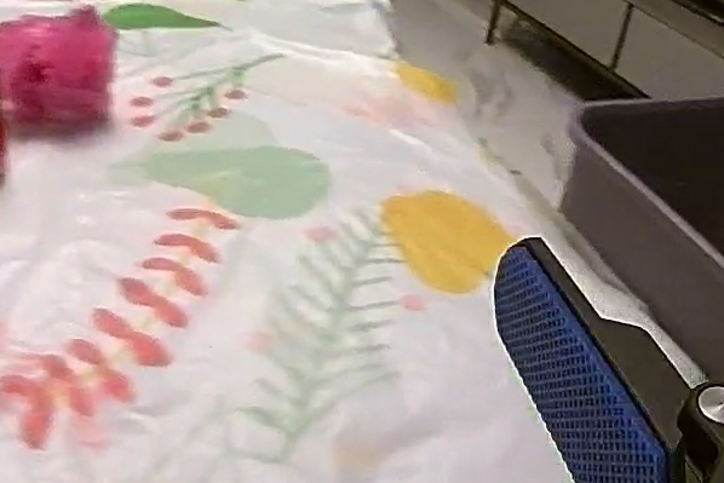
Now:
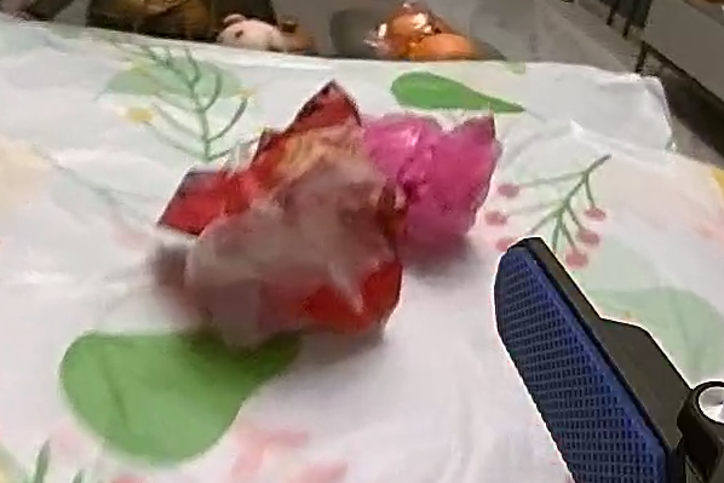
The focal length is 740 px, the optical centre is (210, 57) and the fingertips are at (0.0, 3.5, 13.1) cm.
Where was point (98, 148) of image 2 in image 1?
out of view
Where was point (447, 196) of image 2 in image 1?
[66, 75]
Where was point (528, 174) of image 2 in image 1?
[185, 70]
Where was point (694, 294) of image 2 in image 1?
[303, 152]
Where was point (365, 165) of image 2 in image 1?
out of view
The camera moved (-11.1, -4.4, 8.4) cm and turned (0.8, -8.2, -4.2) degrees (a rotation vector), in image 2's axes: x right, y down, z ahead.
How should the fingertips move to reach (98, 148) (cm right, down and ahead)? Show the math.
Match in image 1: out of view, so can't triangulate
Estimated depth ≈ 33.7 cm
Right of the camera = (x - centre x) × depth / focal length = (98 - 210) × 33.7 / 740 = -5.1 cm
Down from the camera = (y - centre y) × depth / focal length = (148 - 57) × 33.7 / 740 = 4.1 cm
Offset = (right, down, depth) - fingertips = (-5.1, 4.1, 33.7) - (0.0, 3.5, 13.1) = (-5.1, 0.6, 20.6) cm
Between the fingers? no
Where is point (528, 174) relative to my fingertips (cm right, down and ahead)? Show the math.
Match in image 1: (185, 70)
Lens distortion: too large to triangulate
Estimated depth ≈ 34.2 cm
Right of the camera ≈ 15.9 cm
Down from the camera ≈ 5.9 cm
Offset = (right, down, depth) - fingertips = (15.9, 5.9, 34.2) - (0.0, 3.5, 13.1) = (15.9, 2.4, 21.1) cm
Between the fingers? no
